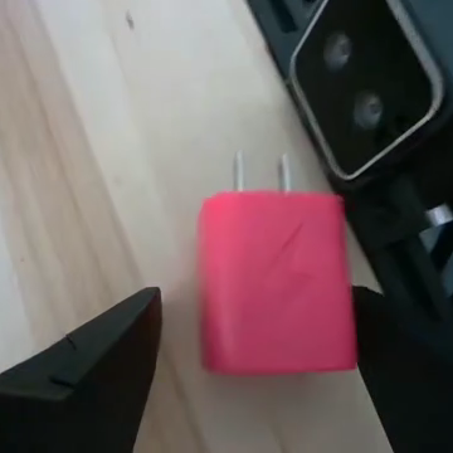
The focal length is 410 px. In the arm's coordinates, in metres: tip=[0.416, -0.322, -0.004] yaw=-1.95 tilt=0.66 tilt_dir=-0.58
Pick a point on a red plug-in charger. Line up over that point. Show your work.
Red plug-in charger: pixel (279, 327)
Spot straight below the gripper: (257, 301)
Offset right in the picture ~ -0.001 m
Offset up in the picture ~ -0.008 m
Picture right, in the arm's axes = (cos(yaw), sin(yaw)) = (cos(-1.95), sin(-1.95)) = (-0.370, -0.929)
Picture up, in the arm's axes = (-sin(yaw), cos(yaw)) = (0.929, -0.370)
Move = offset right * picture right + offset up * picture up = -0.001 * (-0.370, -0.929) + (-0.008) * (0.929, -0.370) = (-0.007, 0.004) m
Goal = tip + move = (0.416, -0.322) + (-0.007, 0.004) = (0.409, -0.318) m
Length of the move = sqrt((-0.007)**2 + 0.004**2) = 0.008 m
Lined up before the move (within 0.02 m)? 0.008 < 0.02, so yes
